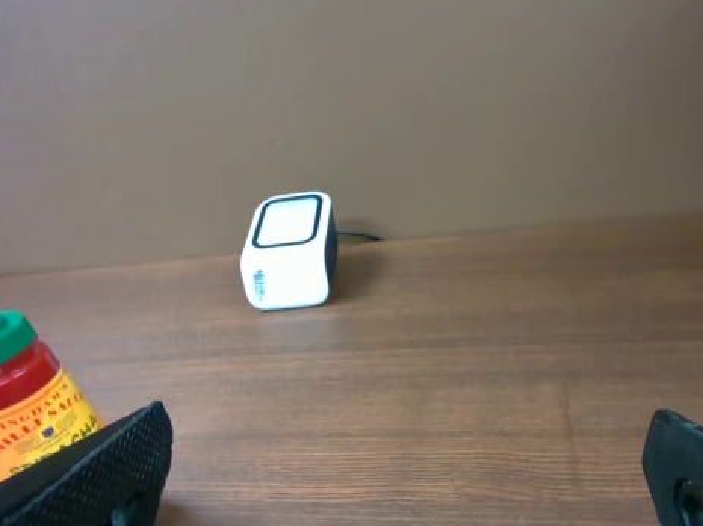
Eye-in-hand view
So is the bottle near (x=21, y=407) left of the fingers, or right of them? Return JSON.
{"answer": "left"}

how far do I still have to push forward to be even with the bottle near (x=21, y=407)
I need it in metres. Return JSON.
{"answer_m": 0.108}

